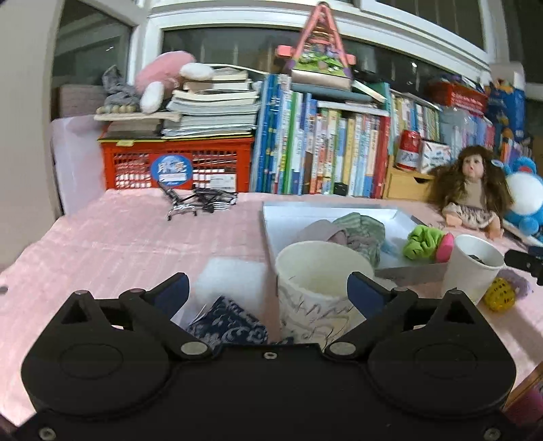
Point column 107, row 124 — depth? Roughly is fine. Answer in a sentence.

Point column 107, row 124 sits 20 inches from the camera.

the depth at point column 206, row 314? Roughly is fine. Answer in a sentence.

The camera depth at point column 206, row 314 is 8 inches.

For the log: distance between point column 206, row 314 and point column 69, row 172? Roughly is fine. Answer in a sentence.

Measured point to point, point column 206, row 314 and point column 69, row 172 are 18 inches apart.

